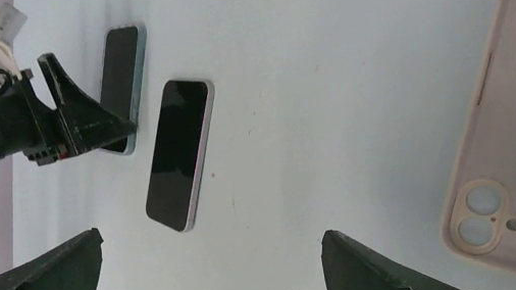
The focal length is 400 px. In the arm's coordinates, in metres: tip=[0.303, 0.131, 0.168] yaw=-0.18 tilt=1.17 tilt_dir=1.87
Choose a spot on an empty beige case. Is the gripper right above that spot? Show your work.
Empty beige case: pixel (495, 138)
Spot straight below the gripper: (387, 229)
Gap right in the picture ≈ 0.060 m
Gap up in the picture ≈ 0.048 m
Picture right, in the arm's axes = (cos(yaw), sin(yaw)) = (cos(-0.18), sin(-0.18)) = (0.984, -0.179)
Picture up, in the arm's axes = (-sin(yaw), cos(yaw)) = (0.179, 0.984)
Move = gap right · picture right + gap up · picture up = 0.060 · (0.984, -0.179) + 0.048 · (0.179, 0.984) = (0.068, 0.036) m
Goal = tip + move = (0.303, 0.131) + (0.068, 0.036) = (0.371, 0.167) m
Distance to move = √(0.068² + 0.036²) = 0.077 m
Lined up (within 0.02 m)? 0.077 ≥ 0.02, so no
